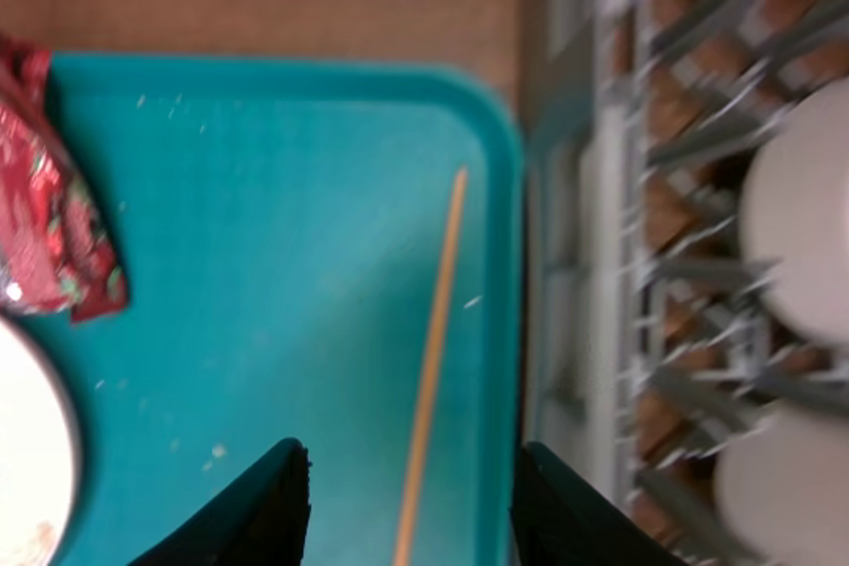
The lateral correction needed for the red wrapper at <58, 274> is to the left.
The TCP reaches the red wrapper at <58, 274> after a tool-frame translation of 0.158 m left, 0.020 m down and 0.135 m forward.
